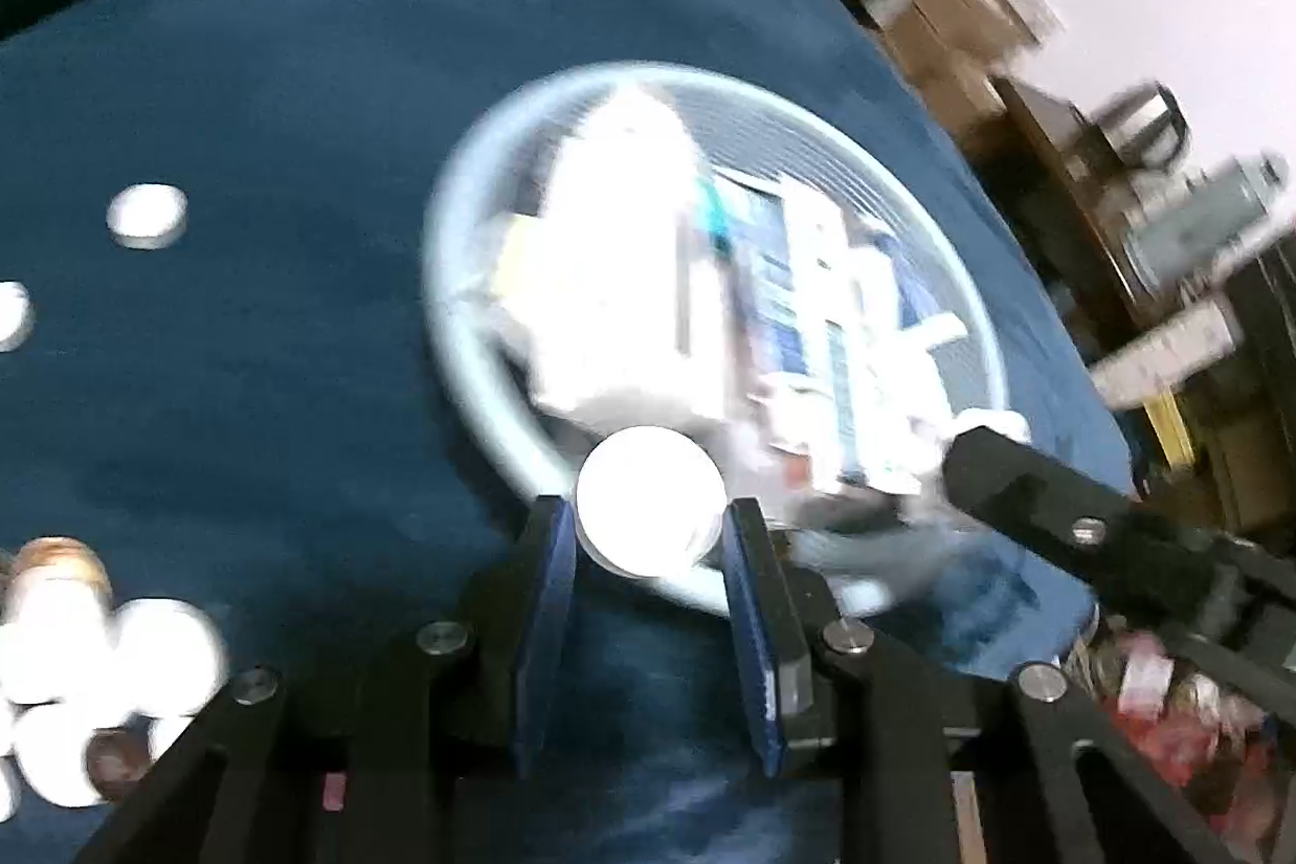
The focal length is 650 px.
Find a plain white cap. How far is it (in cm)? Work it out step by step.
Location: (650, 500)
Edges: (630, 577), (668, 429)
Size in pixels = √((668 - 630)² + (577 - 429)²) = 153 px
True size ≈ 3.1 cm
Distance = focal length × true size / size in pixels = 650 × 3.1 / 153 = 13.2 cm
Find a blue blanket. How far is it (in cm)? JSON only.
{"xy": [259, 200], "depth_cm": 27.3}
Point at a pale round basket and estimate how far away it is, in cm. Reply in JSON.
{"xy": [489, 160], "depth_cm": 24.5}
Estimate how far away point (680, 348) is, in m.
0.195
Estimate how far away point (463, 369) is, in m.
0.199
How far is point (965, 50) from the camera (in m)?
1.466
